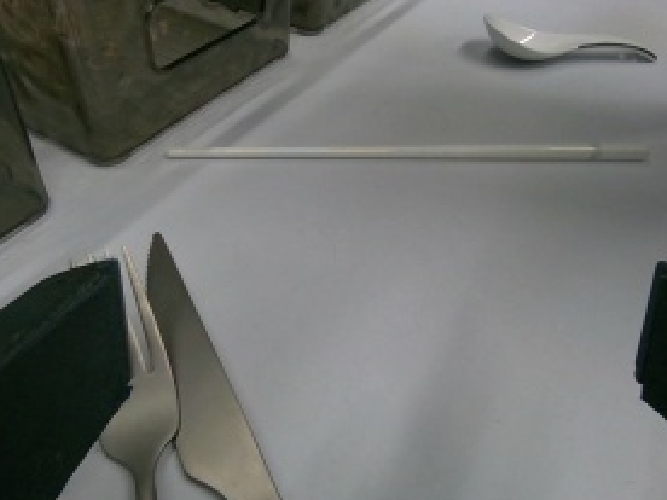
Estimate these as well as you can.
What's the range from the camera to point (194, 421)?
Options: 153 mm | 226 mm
153 mm
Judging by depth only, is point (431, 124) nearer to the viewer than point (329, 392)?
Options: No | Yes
No
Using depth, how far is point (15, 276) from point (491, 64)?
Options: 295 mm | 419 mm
295 mm
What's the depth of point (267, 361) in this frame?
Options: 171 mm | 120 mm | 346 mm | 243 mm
171 mm
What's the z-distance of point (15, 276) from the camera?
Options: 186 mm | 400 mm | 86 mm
186 mm
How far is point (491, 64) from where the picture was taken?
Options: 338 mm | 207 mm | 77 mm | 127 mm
338 mm
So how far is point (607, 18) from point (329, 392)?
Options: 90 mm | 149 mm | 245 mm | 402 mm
402 mm
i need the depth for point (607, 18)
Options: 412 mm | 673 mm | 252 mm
412 mm
